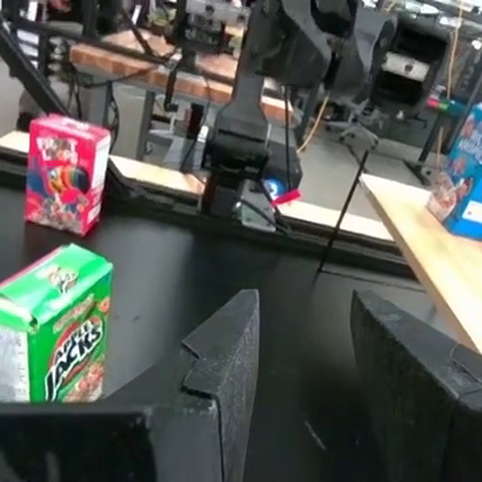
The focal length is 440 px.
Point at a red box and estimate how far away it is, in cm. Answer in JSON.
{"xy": [68, 145], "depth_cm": 46.5}
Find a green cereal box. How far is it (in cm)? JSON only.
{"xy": [42, 315], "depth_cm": 22.7}
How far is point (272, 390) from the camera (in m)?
0.393
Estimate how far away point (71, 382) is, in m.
0.278
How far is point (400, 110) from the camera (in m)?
0.319
